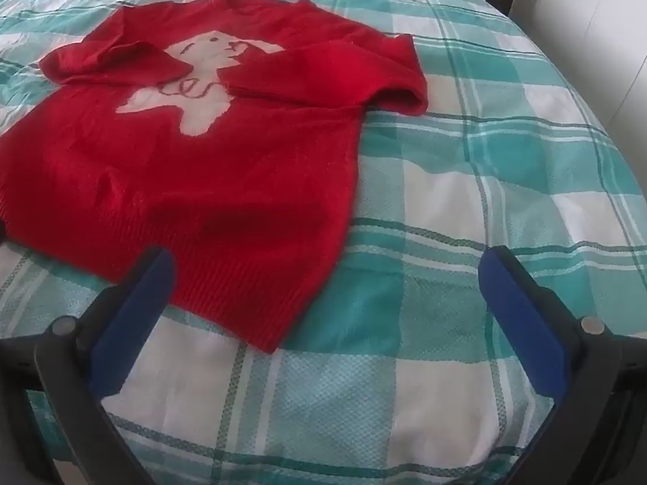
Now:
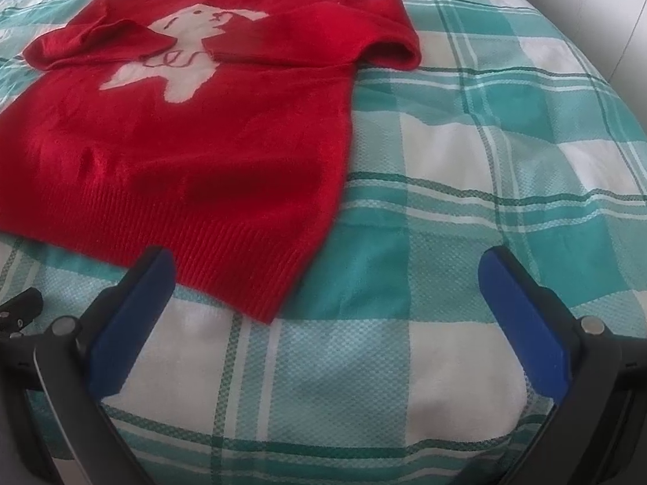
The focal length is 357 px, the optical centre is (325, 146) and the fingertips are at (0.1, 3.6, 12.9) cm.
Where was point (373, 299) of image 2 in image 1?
[367, 337]
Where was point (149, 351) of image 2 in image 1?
[159, 370]
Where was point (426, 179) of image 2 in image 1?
[423, 228]
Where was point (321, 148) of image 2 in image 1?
[327, 193]
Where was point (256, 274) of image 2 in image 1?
[262, 309]
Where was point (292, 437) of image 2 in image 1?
[285, 453]
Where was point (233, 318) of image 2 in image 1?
[238, 347]
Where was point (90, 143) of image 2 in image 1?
[106, 169]
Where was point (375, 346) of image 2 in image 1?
[365, 378]
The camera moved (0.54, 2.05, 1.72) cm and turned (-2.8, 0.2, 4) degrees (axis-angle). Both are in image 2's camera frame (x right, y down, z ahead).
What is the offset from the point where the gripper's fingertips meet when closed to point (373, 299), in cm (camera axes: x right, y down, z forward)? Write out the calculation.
Same point in image 1: (367, 337)
Lens distortion: too large to triangulate
Depth by eye ≈ 18.8 cm
Right of the camera ≈ 2.8 cm
Down from the camera ≈ 8.7 cm
From the fingertips = (right, down, depth) - fingertips = (2.8, 8.7, 18.8) - (0.1, 3.6, 12.9) = (2.7, 5.1, 5.9) cm
Would the fingertips close on that exact spot? no
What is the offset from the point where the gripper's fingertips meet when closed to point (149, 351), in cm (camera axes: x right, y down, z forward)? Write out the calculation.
Same point in image 1: (159, 370)
Lens distortion: large, but it mostly cancels out here
With the camera's turn undone = (159, 370) rotated by (2.8, -0.2, -4) degrees = (177, 357)
Disparity in x = 177 - 149 = 28 px
Pixels from centre = 177 - 325 = -148 px
Depth = (focal length · move right - pixels from centre · move ahead) / disparity = (357 · 0.54 - (-148) · 1.72) / 28 = (192.78 - (-254.56)) / 28 = 447.34 / 28 = 16.0 cm
Right of the camera ≈ -9.9 cm
Down from the camera ≈ 11.6 cm
From the fingertips = (right, down, depth) - fingertips = (-9.9, 11.6, 16.0) - (0.1, 3.6, 12.9) = (-10.0, 8.0, 3.1) cm
Would the fingertips close on that exact spot? no
